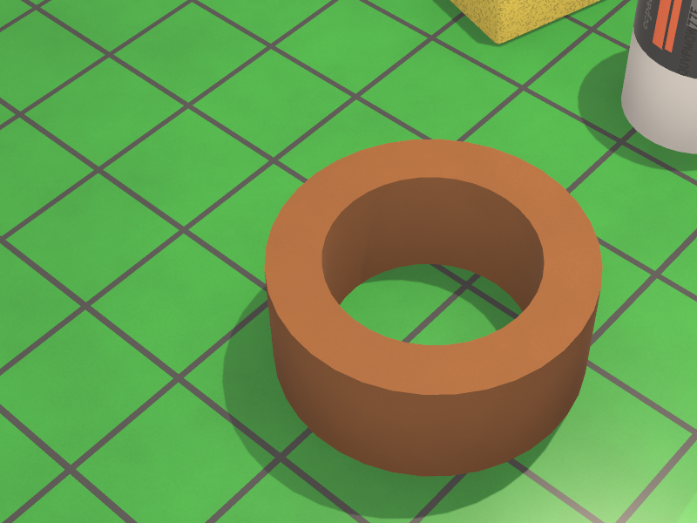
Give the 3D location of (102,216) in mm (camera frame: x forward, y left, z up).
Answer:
(550, 99, 18)

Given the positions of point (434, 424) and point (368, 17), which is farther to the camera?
point (368, 17)

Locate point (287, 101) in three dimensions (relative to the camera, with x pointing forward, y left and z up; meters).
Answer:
(0.592, 0.027, 0.069)

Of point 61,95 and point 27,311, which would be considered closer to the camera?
point 27,311

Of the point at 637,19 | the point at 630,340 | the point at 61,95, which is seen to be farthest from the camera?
the point at 61,95

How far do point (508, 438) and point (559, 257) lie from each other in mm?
64

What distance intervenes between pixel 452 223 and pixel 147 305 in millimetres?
119

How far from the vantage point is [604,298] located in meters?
0.517

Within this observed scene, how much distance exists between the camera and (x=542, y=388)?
0.448 m

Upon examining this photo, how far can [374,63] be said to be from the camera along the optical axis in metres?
0.607

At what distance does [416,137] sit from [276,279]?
13.7 centimetres

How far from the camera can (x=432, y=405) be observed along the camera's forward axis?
1.430ft

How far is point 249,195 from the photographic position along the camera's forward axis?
55.6 cm

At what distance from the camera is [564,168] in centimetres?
56.2

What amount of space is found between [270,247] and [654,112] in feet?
0.603

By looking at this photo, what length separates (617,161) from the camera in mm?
564

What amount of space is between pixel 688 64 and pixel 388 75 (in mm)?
134

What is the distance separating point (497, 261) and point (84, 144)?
0.186 m

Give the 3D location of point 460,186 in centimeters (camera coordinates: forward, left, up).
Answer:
(49.4, -4.0, 2.7)

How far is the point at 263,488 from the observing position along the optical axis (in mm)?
466

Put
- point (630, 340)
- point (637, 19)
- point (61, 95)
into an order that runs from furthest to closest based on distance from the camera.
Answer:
point (61, 95)
point (637, 19)
point (630, 340)

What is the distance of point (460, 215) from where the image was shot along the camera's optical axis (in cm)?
50.6

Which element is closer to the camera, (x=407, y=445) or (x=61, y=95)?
(x=407, y=445)
